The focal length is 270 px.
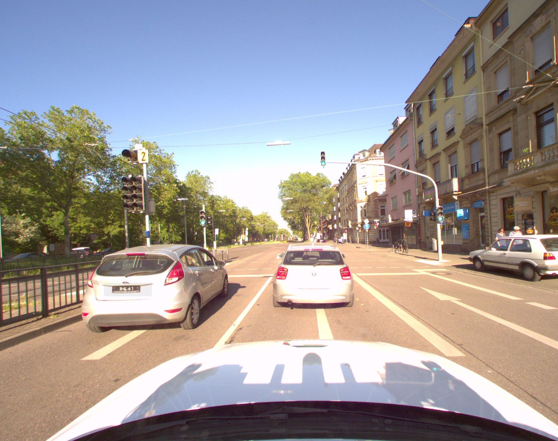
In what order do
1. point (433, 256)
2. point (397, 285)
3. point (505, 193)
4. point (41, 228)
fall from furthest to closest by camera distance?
point (41, 228) > point (433, 256) > point (505, 193) > point (397, 285)

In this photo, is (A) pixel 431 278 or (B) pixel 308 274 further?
(A) pixel 431 278

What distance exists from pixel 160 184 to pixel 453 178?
138ft

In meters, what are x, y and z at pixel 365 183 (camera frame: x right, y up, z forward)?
(16.27, 6.84, 49.19)

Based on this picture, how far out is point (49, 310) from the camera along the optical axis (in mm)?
5362

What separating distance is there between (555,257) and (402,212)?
22.8m

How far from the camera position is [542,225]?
11.8 meters

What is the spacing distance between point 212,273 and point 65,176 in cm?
3585

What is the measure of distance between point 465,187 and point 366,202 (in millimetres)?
30787

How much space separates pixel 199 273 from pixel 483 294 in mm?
6899

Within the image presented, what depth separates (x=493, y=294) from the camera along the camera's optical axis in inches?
250

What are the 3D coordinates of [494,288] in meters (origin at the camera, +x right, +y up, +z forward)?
(6.18, -1.91, 7.04)

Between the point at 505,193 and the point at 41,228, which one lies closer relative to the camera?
the point at 505,193

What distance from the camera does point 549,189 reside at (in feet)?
36.2

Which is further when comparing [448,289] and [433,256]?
[433,256]

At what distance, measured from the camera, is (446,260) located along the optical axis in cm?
1413

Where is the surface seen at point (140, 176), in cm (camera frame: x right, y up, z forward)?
(-435, 136, 911)

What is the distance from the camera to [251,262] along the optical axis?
55.7 feet

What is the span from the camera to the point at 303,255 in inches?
285

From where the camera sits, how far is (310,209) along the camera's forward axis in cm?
7182

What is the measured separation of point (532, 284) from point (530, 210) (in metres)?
7.14

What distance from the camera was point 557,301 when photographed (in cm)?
539

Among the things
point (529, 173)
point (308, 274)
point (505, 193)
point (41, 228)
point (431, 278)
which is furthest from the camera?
point (41, 228)
